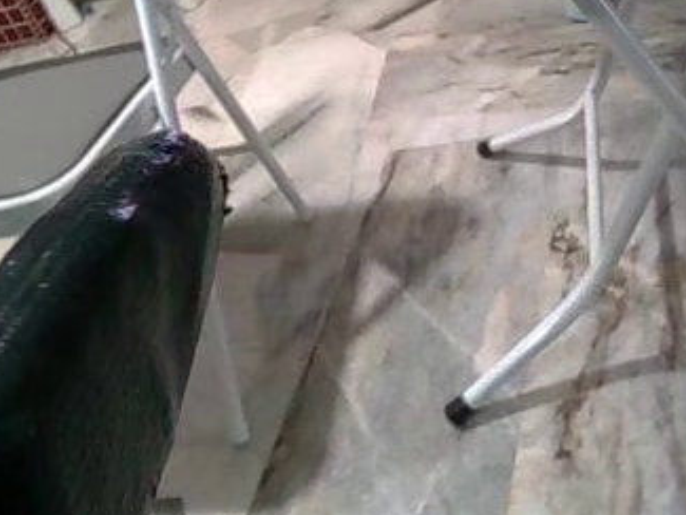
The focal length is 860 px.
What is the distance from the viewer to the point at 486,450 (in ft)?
3.324

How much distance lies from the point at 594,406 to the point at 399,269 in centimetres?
37.8

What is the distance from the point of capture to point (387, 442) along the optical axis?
3.516ft

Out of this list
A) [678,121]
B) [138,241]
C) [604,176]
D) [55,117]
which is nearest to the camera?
[138,241]

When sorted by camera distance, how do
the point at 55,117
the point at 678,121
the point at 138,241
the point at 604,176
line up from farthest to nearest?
the point at 604,176 > the point at 55,117 > the point at 678,121 > the point at 138,241

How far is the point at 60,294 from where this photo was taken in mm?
69

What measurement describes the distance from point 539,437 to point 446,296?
0.886 feet

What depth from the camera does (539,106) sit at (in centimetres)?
144.5

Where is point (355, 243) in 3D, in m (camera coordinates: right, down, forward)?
(0.021, -0.022, 1.352)

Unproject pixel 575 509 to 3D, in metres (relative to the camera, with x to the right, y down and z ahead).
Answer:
(0.249, 0.269, 0.928)

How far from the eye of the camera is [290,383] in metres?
1.193

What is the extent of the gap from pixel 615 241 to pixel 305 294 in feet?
1.777

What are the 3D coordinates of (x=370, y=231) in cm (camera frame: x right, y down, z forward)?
(4.5, -4.2, 136.1)

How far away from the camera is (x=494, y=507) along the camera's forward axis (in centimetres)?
96.2

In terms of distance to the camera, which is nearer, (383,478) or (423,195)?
(383,478)

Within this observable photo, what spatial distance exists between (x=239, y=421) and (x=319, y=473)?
12.7cm

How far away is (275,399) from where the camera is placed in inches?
46.47

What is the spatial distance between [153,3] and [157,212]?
99.9cm

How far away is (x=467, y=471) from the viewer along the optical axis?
1.005m

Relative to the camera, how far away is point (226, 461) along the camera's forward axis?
1137 mm

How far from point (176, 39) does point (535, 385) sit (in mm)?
613

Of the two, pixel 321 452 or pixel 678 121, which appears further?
pixel 321 452

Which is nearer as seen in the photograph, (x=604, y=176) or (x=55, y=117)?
(x=55, y=117)
